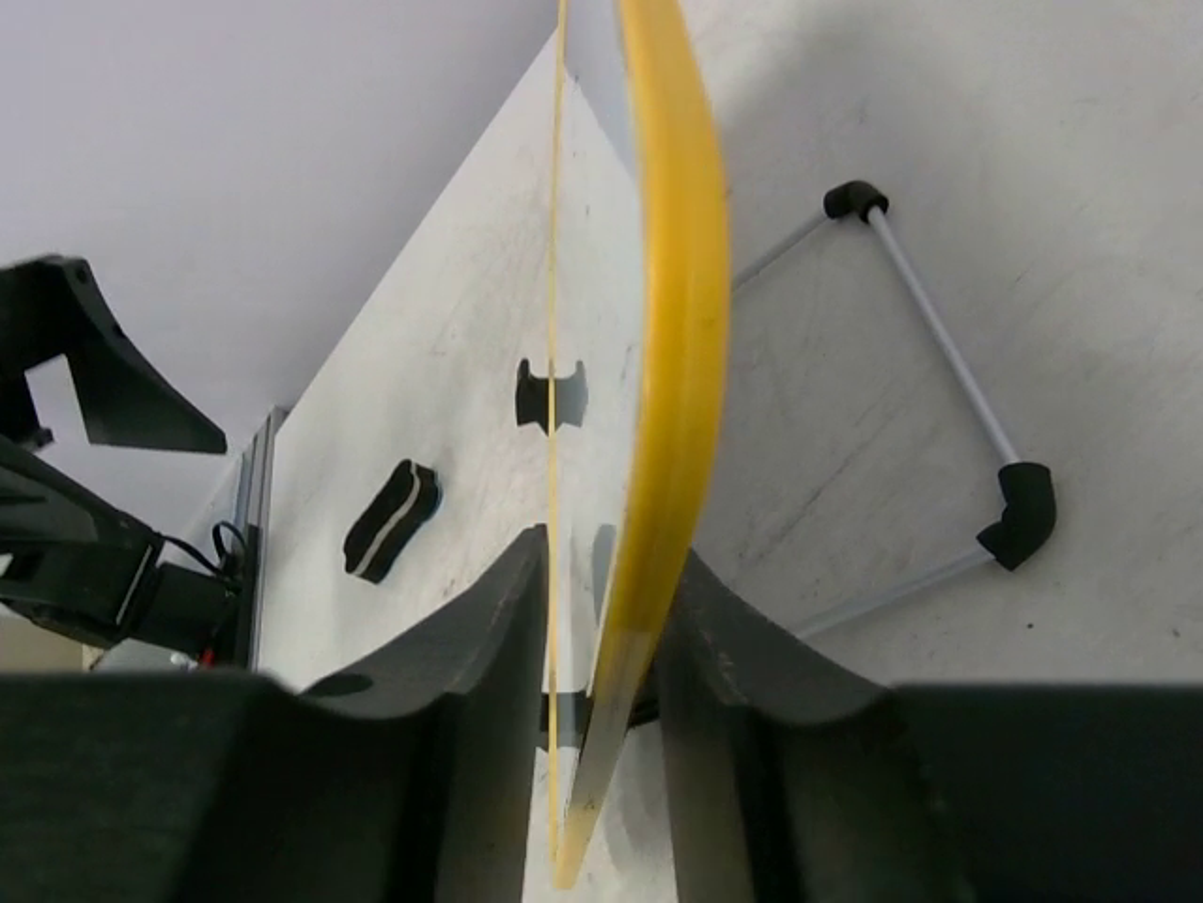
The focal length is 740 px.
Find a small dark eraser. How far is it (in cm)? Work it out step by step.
Pixel: (403, 506)
Opposite edges: (352, 575), (429, 471)
Size in pixels = √((429 - 352)² + (575 - 471)²) = 129 px
Physical size ≈ 7.3 cm
Distance from the camera = focal length × physical size / size in pixels = 740 × 7.3 / 129 = 41.9 cm
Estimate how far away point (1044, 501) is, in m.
0.17
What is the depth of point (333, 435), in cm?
62.2
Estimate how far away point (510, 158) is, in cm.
59.3
